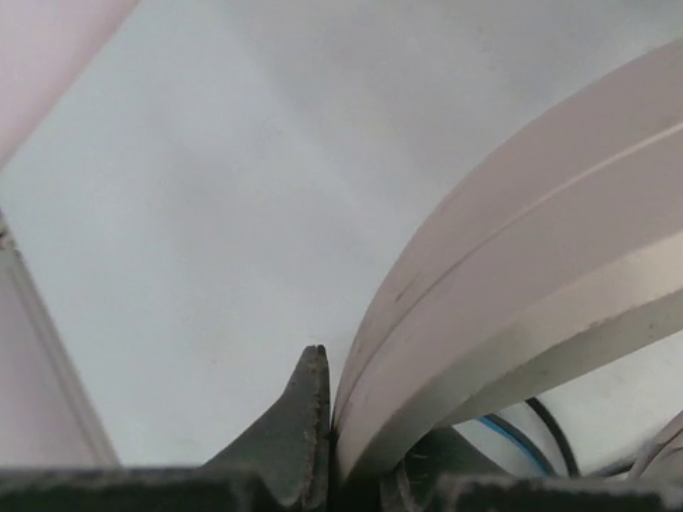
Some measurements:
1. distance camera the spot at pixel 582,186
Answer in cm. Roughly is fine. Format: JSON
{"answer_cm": 7}
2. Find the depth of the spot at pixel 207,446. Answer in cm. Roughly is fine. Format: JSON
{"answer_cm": 51}
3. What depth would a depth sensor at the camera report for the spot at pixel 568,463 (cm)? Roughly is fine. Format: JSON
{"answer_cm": 37}
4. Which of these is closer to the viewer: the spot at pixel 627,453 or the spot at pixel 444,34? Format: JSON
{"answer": "spot at pixel 627,453"}
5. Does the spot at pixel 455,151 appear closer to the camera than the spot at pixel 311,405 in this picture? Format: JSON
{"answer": false}
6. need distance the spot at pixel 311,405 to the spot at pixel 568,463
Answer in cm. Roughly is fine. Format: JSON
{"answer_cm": 33}
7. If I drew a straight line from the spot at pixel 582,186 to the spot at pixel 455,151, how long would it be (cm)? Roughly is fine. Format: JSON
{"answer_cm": 38}
